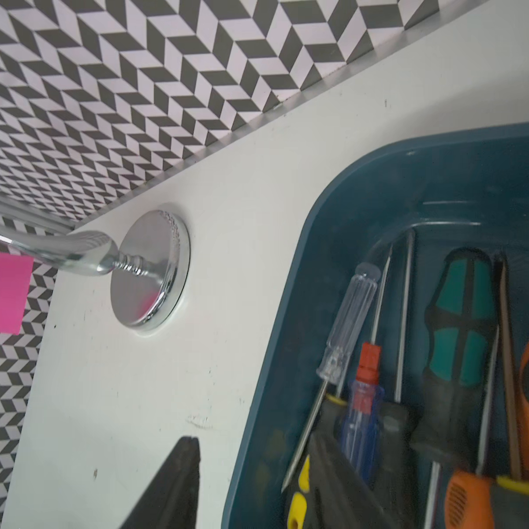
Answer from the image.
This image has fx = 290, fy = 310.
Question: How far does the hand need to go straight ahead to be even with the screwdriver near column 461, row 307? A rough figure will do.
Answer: 6 cm.

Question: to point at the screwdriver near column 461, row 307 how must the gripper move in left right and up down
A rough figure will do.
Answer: 10 cm right, 1 cm up.

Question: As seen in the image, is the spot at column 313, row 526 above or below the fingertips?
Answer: Below.

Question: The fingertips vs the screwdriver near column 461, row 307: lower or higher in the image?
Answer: Lower.

